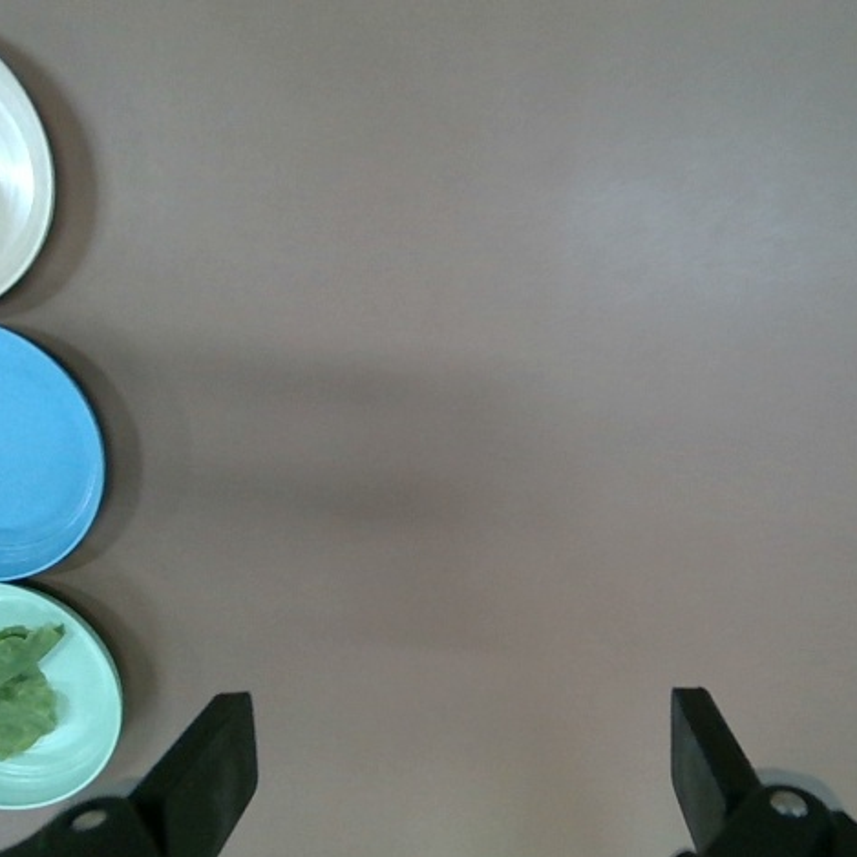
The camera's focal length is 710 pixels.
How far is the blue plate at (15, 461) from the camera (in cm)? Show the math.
Actual size: about 18.7 cm
Opposite edges: (13, 333), (13, 578)
Size in pixels = 578 - 333 = 245 px
Depth = focal length * actual size / size in pixels = 710 * 18.7 / 245 = 54.2 cm
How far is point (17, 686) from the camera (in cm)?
56.3
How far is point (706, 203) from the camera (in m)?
0.49
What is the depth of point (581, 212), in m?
0.50
